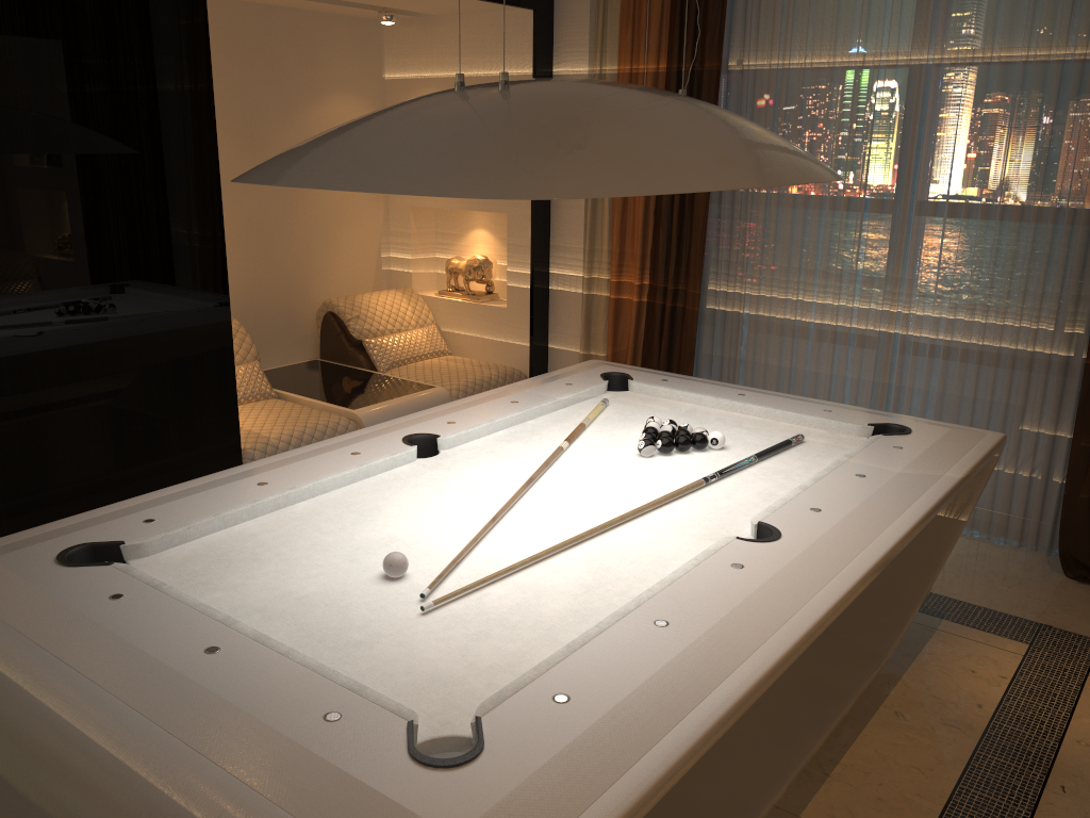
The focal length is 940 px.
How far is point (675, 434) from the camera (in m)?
2.96
